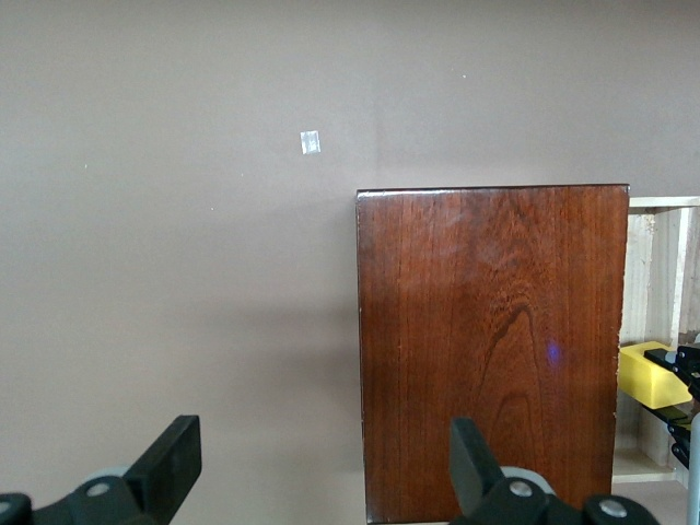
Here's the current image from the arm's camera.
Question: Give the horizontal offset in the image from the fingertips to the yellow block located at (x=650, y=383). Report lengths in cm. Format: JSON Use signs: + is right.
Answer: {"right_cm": 32.7}

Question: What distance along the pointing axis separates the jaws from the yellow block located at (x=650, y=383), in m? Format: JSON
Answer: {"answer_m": 0.279}

